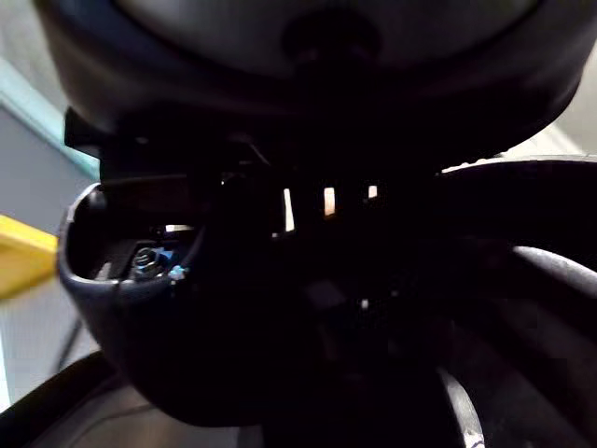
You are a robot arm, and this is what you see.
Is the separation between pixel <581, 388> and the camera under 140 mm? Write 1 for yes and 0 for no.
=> 1
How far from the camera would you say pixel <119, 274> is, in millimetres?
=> roughly 62 mm
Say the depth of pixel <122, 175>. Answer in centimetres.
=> roughly 6.6 cm
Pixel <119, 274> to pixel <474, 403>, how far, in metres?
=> roughly 0.099 m
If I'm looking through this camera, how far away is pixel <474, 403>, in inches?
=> roughly 3.2 in
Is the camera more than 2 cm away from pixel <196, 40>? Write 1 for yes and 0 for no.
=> 1
